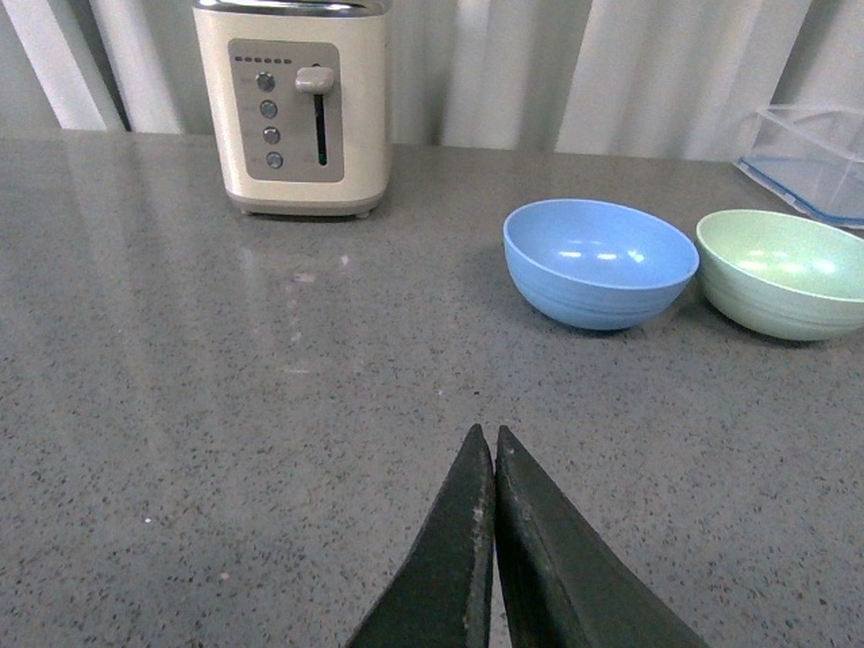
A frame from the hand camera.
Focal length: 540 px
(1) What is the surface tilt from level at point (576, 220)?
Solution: 69°
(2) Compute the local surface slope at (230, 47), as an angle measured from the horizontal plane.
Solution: 87°
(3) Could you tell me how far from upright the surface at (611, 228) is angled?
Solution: 19°
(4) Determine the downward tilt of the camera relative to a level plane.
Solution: 35°
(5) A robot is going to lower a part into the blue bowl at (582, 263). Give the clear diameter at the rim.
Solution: 12.6 cm
